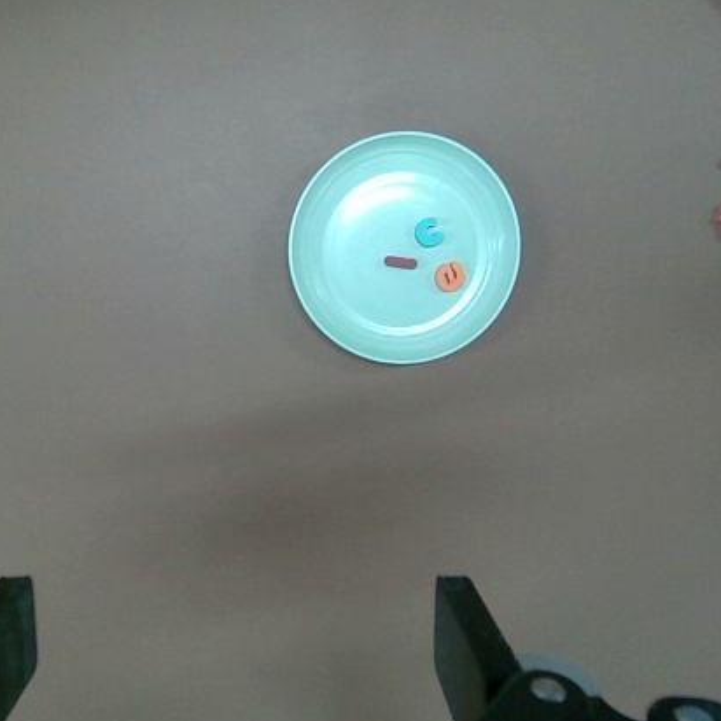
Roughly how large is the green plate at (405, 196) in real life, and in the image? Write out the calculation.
True size ≈ 19.7 cm
Opposite edges: (404, 132), (404, 363)
Apparent size = 363 - 132 = 231 px
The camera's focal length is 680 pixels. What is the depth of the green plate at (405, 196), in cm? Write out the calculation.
Depth = focal length * true size / apparent size = 680 * 19.7 / 231 = 58.0 cm
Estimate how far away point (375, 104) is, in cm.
58.7
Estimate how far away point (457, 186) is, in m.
0.581
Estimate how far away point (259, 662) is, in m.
0.648
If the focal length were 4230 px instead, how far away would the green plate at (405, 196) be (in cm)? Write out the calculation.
Depth = focal length * true size / apparent size = 4230 * 19.7 / 231 = 360.7 cm
